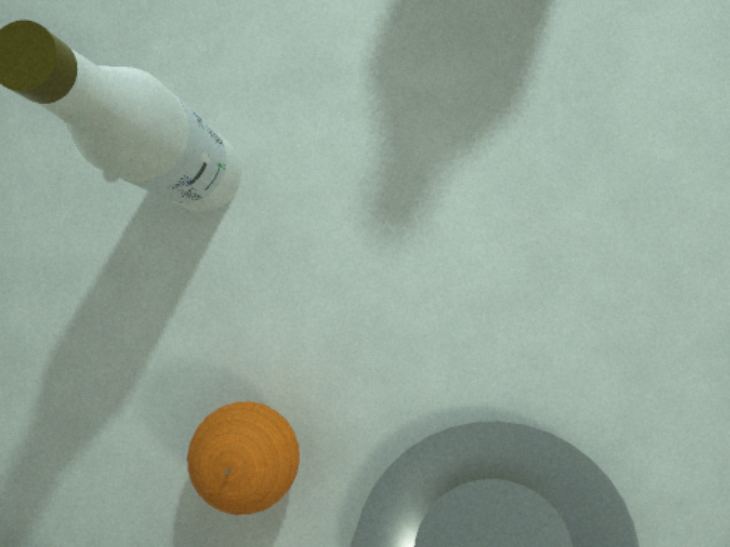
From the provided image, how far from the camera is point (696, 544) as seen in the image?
46.4cm

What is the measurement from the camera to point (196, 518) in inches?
19.52

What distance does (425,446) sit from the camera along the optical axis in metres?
0.471

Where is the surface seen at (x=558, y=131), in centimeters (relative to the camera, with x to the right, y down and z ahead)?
(14.2, -10.4, 49.1)

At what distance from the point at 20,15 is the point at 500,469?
50.7 cm

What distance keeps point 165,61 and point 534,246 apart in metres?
0.314

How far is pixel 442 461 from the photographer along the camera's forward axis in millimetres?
472

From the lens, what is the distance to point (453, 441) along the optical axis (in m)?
0.470

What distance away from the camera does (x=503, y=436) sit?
46.7 cm

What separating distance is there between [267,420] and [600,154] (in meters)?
0.303

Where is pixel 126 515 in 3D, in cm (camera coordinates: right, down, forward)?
(-18.1, 18.4, 50.0)

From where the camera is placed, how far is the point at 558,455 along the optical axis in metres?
0.463

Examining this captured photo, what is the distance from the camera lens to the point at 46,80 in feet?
0.922

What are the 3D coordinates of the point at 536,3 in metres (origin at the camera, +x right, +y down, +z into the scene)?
(0.126, -0.198, 0.498)

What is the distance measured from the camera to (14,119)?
1.730ft

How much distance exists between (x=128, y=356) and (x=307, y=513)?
0.181 m
